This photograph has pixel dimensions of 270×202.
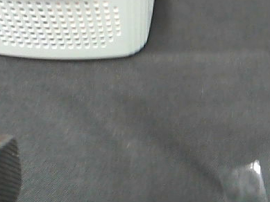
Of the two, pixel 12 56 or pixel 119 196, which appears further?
pixel 12 56

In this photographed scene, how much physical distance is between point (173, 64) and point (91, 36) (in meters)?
0.116

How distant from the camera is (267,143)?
386mm

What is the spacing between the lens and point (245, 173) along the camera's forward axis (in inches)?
14.54

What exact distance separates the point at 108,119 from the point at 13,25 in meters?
0.153

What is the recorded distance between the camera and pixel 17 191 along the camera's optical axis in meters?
0.124

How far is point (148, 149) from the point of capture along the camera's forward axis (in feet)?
1.276

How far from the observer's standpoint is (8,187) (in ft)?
0.382

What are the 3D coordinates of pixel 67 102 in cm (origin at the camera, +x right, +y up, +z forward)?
(-8.2, -0.2, 42.5)

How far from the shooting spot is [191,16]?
49.7cm

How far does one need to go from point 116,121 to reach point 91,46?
9.8 cm

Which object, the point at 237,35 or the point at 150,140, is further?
the point at 237,35

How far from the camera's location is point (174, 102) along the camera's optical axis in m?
0.419

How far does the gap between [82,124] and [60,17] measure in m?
0.126

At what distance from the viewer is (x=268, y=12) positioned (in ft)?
1.626

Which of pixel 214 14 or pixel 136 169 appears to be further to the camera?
pixel 214 14

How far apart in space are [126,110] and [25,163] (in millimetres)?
124

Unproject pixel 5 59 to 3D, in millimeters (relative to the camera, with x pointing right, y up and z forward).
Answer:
(-170, 56, 464)

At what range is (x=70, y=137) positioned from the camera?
40.1cm

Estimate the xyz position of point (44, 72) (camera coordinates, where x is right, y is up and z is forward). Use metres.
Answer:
(-0.117, 0.038, 0.451)

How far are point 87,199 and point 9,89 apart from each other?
174mm
